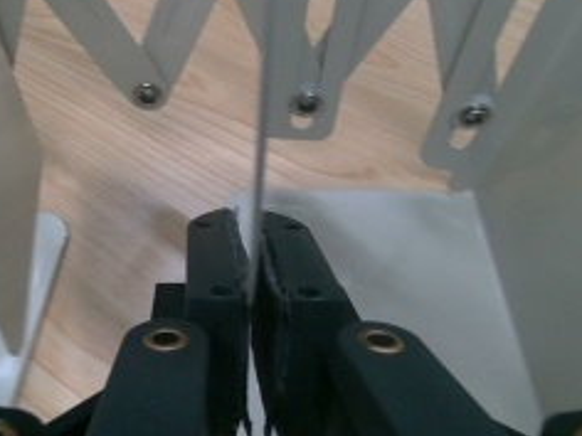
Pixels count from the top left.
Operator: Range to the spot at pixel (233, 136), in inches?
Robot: roughly 8.1 in
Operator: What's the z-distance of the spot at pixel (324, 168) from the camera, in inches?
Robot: roughly 7.9 in
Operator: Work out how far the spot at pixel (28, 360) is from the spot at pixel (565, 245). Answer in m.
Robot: roughly 0.149 m
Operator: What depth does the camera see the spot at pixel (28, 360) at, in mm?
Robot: roughly 148 mm
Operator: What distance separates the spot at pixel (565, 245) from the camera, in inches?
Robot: roughly 5.7 in
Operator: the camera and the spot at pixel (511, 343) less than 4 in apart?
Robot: no
